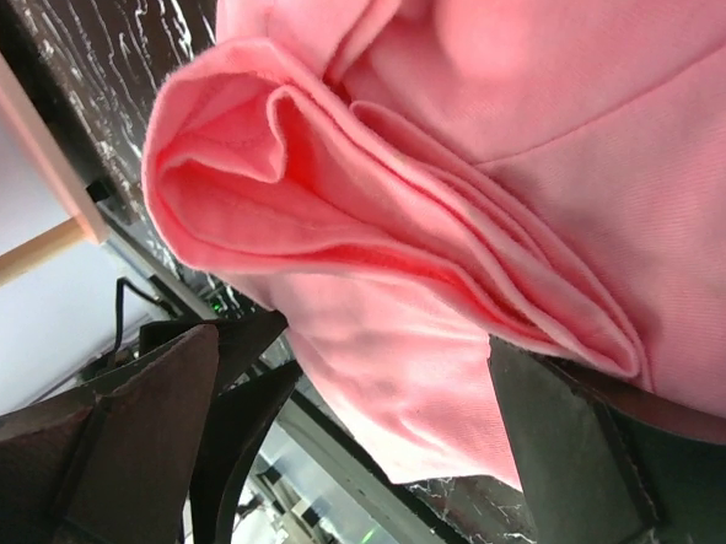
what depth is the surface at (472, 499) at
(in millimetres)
263 mm

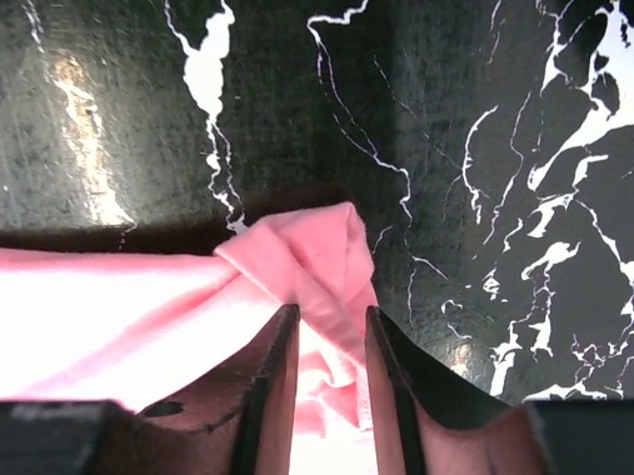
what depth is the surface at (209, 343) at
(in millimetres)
164 mm

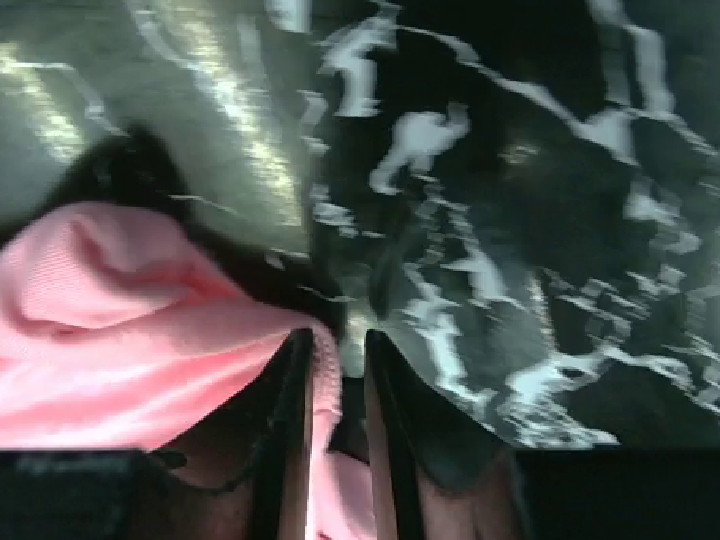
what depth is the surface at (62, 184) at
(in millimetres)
132 mm

